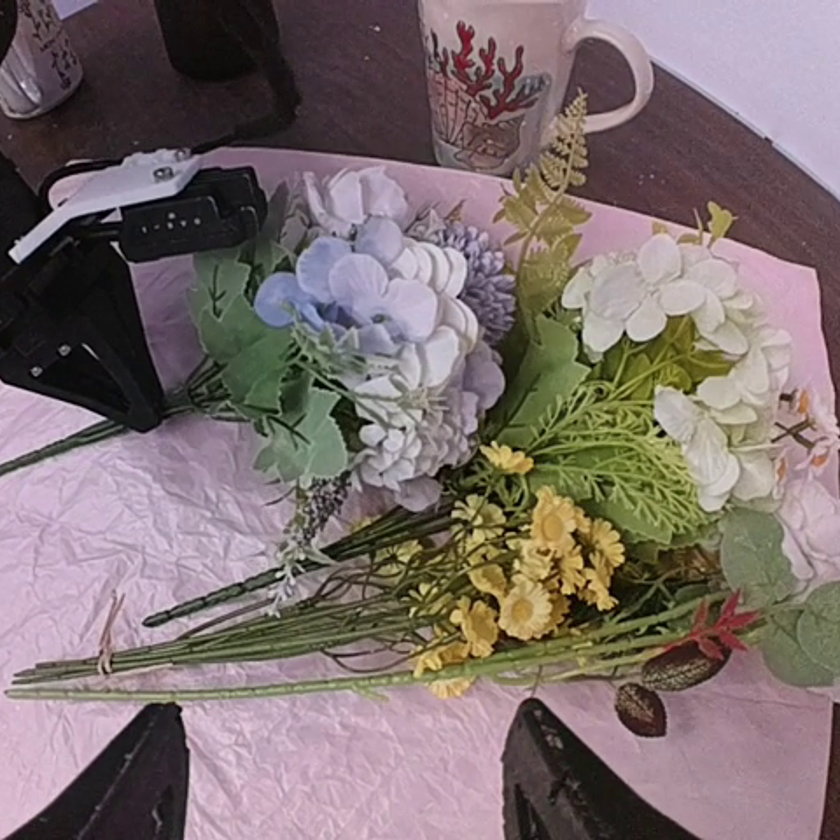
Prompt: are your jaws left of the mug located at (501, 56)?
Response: yep

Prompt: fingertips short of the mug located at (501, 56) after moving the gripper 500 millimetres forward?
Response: nope

